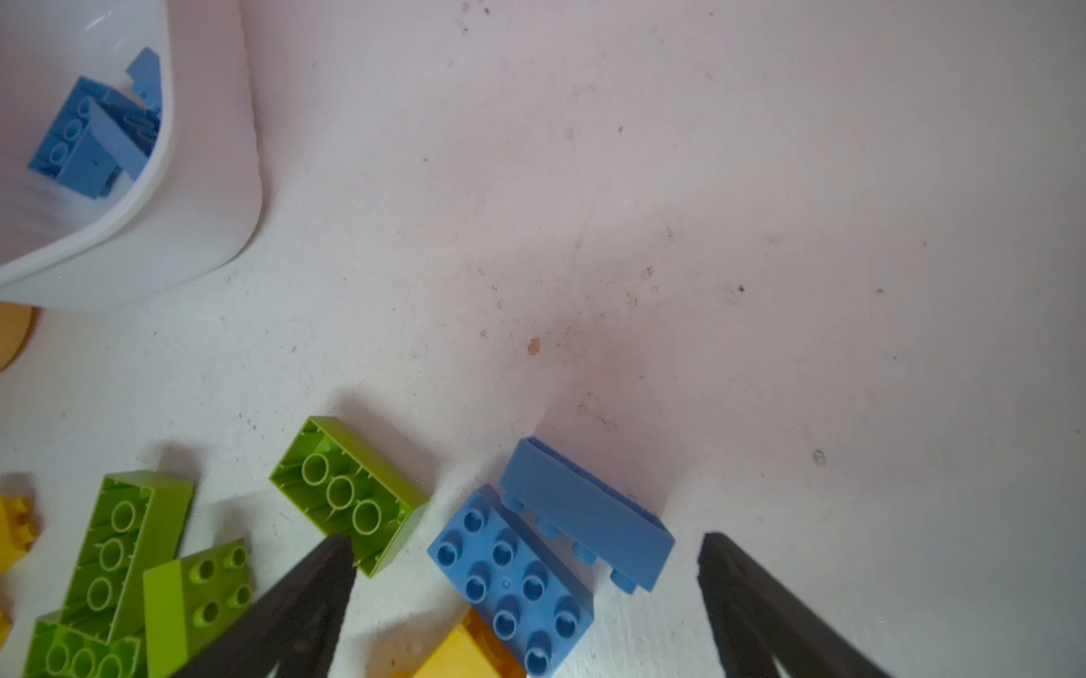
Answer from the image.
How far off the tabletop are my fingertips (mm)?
80 mm
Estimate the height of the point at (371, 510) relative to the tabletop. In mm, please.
15 mm
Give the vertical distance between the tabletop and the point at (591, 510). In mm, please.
29 mm
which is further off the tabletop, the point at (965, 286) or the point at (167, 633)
The point at (167, 633)
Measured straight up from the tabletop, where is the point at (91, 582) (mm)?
17 mm
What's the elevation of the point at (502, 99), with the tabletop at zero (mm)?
0 mm
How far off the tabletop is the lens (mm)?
181 mm
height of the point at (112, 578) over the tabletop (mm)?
20 mm
